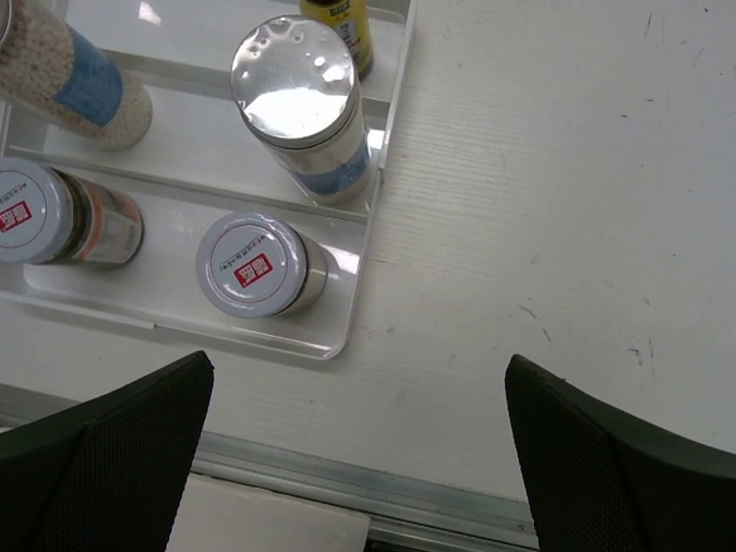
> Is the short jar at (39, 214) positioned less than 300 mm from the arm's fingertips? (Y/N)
Y
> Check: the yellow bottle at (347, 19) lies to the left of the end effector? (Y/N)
Y
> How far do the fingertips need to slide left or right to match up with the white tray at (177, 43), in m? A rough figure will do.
The off-center distance of the white tray at (177, 43) from the gripper centerline is 0.15 m to the left.
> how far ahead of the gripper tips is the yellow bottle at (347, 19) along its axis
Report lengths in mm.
The remaining forward travel before the fingers are even with the yellow bottle at (347, 19) is 230 mm.
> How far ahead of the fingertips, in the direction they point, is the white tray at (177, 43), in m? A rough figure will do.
The along-axis distance from the fingertips to the white tray at (177, 43) works out to 0.31 m.
